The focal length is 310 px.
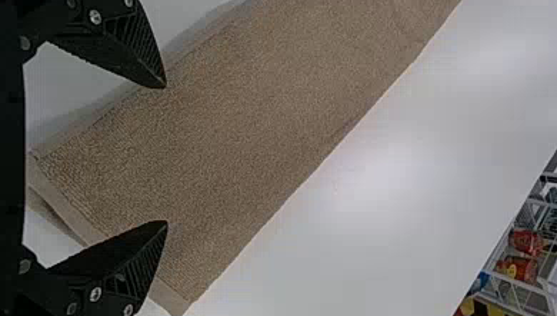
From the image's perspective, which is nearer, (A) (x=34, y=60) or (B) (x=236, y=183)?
(A) (x=34, y=60)

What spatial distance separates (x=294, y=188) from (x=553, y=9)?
0.69 meters

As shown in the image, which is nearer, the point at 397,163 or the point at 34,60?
the point at 34,60

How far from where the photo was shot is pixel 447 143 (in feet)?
1.48

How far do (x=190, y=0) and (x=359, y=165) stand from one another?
244 millimetres

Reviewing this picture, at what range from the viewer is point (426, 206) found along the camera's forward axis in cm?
43.9

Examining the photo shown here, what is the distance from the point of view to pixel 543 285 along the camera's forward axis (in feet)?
5.20

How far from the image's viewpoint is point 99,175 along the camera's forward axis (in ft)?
0.75

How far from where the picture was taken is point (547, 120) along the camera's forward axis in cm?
62.5

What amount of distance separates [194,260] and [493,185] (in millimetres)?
522

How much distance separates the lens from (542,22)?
578 mm

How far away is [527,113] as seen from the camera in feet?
1.90

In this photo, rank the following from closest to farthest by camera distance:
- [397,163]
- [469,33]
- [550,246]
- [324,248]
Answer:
[324,248] < [397,163] < [469,33] < [550,246]

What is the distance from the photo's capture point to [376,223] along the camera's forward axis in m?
0.39

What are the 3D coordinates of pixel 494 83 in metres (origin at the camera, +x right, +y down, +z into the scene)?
(0.364, -0.125, 0.509)

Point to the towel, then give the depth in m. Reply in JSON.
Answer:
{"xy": [263, 117], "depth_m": 0.289}

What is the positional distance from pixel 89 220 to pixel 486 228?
1.941 feet

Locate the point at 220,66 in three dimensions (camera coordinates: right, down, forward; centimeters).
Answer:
(-5.0, -7.9, 26.6)
